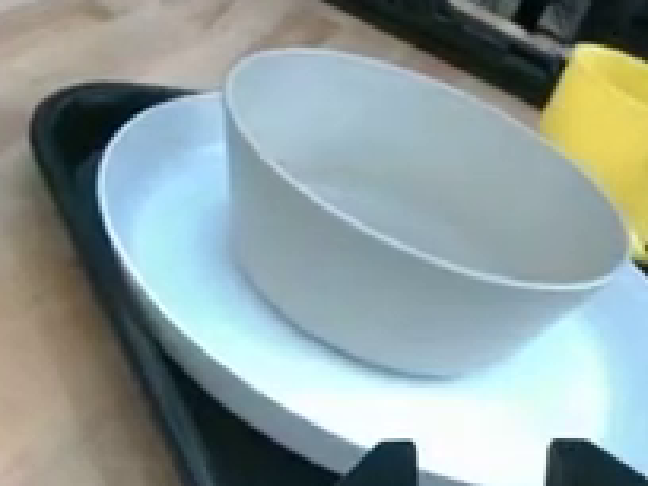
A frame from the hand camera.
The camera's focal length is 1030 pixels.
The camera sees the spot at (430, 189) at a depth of 479 mm.
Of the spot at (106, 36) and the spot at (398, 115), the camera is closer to the spot at (398, 115).
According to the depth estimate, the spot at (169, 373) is 328 mm from the camera.
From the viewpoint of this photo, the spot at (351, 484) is 93 mm away.
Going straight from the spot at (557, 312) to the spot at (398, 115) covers 145 mm.
